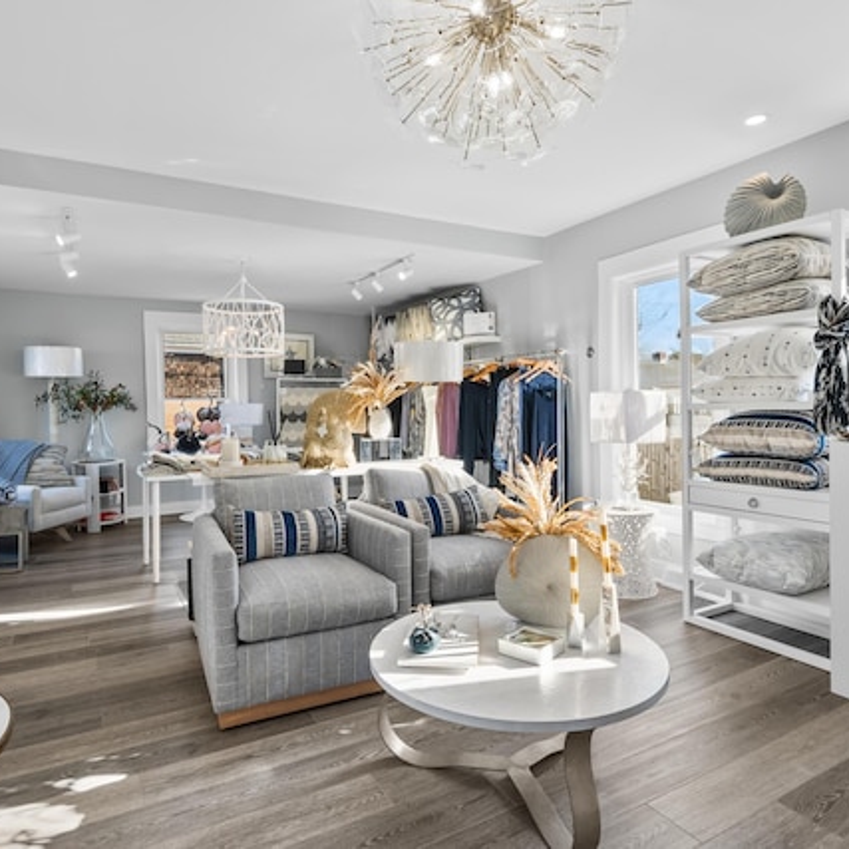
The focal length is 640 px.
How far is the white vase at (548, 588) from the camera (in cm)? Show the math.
Endpoints: (494, 583), (601, 583)
Physical size ≈ 32.4 cm
Size in pixels = 601 - 494 = 107 px
Distance = focal length · physical size / size in pixels = 640 · 32.4 / 107 = 193.8 cm
